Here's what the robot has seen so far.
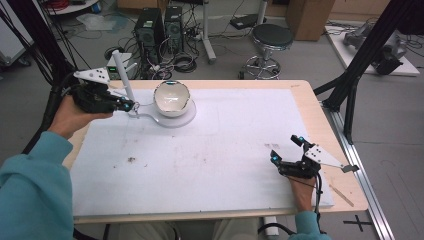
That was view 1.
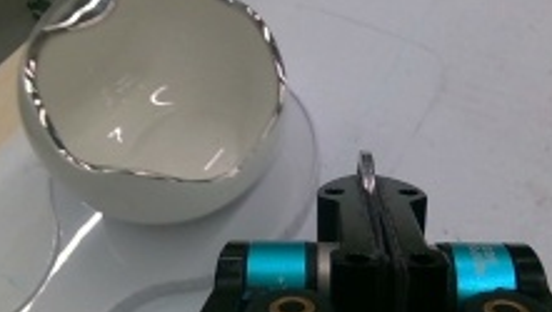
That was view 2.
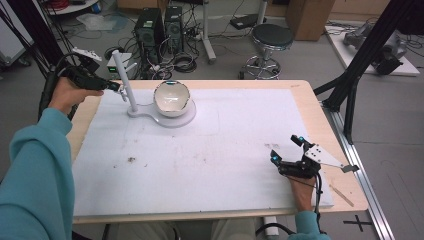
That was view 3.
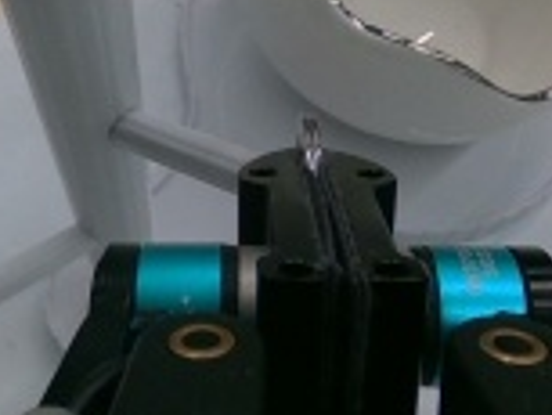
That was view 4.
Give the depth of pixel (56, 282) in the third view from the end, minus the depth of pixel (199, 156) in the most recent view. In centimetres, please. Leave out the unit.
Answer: 17.3
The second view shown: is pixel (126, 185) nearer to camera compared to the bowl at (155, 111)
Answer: yes
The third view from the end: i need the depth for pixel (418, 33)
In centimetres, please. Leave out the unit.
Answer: 40.8
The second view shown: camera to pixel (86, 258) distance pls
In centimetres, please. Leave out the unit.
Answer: 30.9
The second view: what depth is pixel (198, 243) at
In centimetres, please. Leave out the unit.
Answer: 30.8
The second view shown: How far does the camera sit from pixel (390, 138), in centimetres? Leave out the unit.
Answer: 35.4
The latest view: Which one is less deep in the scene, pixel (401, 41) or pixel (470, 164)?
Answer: pixel (401, 41)
